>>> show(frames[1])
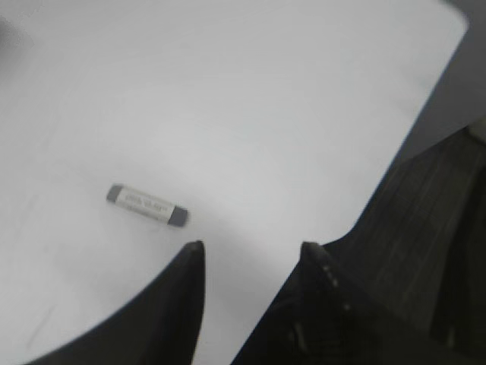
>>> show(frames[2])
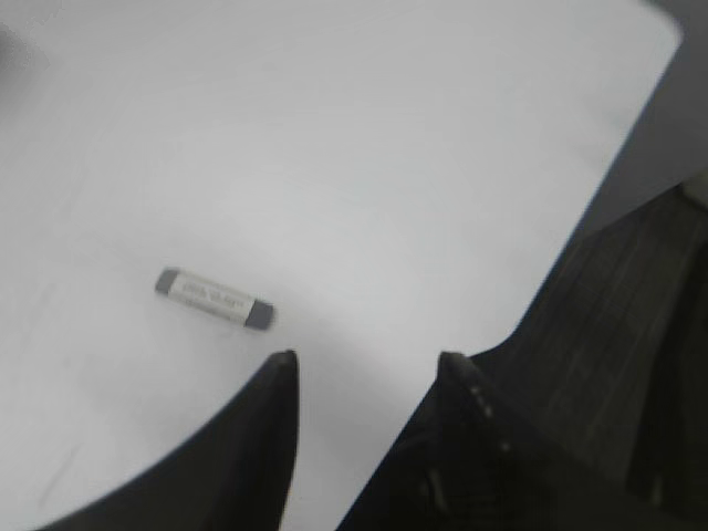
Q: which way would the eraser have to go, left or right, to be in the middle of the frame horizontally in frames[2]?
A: Right
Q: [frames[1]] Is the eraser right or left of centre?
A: Left
